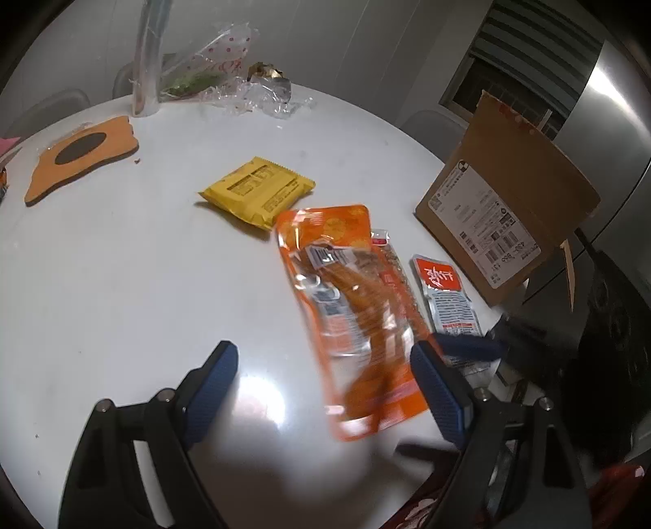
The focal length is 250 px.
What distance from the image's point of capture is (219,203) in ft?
0.628

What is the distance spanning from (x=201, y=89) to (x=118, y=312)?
1.532 feet

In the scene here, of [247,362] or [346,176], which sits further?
[346,176]

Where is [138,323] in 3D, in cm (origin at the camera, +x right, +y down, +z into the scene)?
(-12.1, 3.1, 12.6)

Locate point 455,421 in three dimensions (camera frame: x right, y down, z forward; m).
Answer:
(0.045, 0.050, 0.066)

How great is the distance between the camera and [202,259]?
170 millimetres

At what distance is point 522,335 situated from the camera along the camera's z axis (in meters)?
0.134

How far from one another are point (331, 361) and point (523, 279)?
21.4 centimetres

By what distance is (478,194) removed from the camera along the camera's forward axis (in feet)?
0.708

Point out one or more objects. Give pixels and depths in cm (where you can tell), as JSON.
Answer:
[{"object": "red label", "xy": [397, 277], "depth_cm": 20.1}, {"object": "clear tube", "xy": [149, 61]}, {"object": "white round table", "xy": [122, 265], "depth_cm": 14.3}, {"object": "brown cardboard box", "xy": [509, 195], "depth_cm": 18.6}, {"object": "yellow packet", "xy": [258, 193], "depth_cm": 20.5}, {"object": "orange snack pouch", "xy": [350, 309], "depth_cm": 17.5}]

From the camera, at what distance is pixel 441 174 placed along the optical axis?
24.6 centimetres

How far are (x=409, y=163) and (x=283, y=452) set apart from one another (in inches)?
18.71

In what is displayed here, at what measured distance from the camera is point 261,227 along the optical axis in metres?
0.192

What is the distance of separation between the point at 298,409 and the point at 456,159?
274 mm

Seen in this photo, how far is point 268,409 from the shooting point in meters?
0.126

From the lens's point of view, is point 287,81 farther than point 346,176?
Yes

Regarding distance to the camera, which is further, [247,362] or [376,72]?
[376,72]

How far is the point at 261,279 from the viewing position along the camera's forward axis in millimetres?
177
